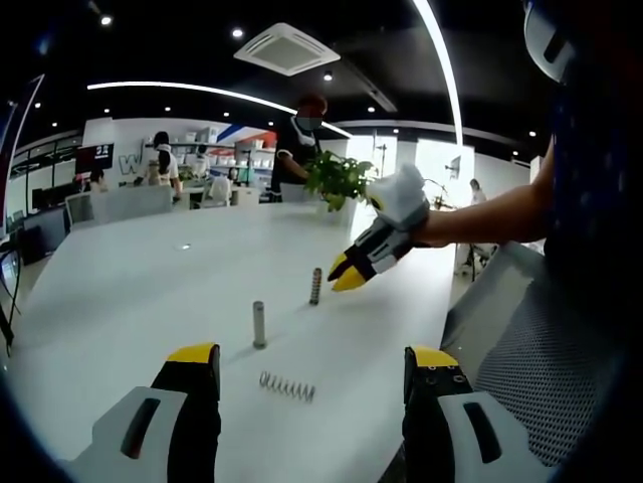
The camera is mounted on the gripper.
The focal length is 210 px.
- What distance is point (408, 169) from the camera at?
(1) 0.4 ft
(2) 0.1 ft
(3) 0.2 ft
(4) 0.8 ft
- (4) 0.8 ft
- Guess how far point (276, 90) is from the lens.
(1) 11.4 ft
(2) 5.2 ft
(3) 25.0 ft
- (1) 11.4 ft
- How far is it from point (408, 169) over to point (192, 166)?
(1) 10.2 ft
(2) 15.5 ft
- (2) 15.5 ft
- which is nearer, point (280, 224) or point (192, 166)
(1) point (280, 224)
(2) point (192, 166)
- (1) point (280, 224)
- What's the 3D distance point (236, 116) to point (226, 197)?
(1) 11.4 ft
(2) 6.3 ft
- (1) 11.4 ft
- Tell me how far into the scene point (236, 116) sits, measured from the camera.
(1) 24.8 ft
(2) 5.7 ft
(3) 15.2 ft
(4) 9.3 ft
- (3) 15.2 ft
